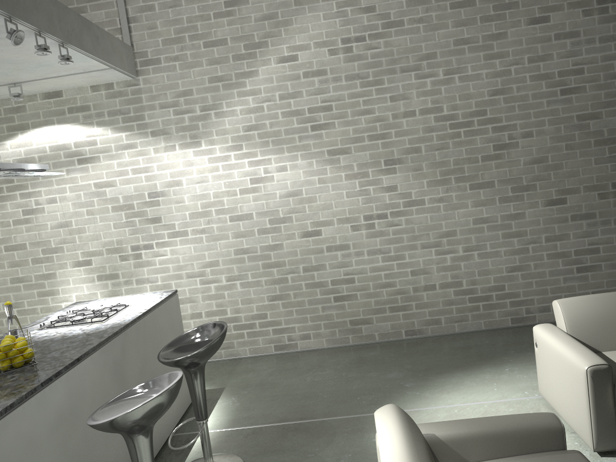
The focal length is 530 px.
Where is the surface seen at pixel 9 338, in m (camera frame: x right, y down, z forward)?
(-1.56, 0.56, 2.78)

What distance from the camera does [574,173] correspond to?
5.21m

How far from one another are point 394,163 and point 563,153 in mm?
1636

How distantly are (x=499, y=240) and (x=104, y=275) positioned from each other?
4071 mm

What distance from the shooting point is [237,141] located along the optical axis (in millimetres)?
5378

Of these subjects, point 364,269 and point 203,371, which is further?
point 364,269

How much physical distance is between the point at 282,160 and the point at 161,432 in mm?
2774

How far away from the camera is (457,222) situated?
5329 mm

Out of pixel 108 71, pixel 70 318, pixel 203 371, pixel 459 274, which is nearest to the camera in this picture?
pixel 203 371

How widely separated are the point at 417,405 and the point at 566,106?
3.25 metres

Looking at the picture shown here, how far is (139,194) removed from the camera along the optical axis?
5494 mm

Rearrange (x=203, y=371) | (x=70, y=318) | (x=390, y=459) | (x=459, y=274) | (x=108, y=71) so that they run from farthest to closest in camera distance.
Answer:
(x=459, y=274)
(x=108, y=71)
(x=70, y=318)
(x=203, y=371)
(x=390, y=459)

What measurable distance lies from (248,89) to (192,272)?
196cm

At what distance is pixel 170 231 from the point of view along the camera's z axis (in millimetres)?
5515

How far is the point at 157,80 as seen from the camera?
17.6 ft

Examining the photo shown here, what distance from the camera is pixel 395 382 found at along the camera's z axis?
173 inches

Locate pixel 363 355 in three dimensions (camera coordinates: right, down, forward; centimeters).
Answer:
(54, 120, 517)

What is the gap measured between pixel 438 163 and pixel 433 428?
10.9 feet

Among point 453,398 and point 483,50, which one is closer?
point 453,398

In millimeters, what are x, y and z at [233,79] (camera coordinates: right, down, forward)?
(-747, -1509, 5322)

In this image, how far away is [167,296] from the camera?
14.0 feet

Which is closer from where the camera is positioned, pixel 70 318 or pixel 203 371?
pixel 203 371

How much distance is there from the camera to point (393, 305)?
5452 millimetres
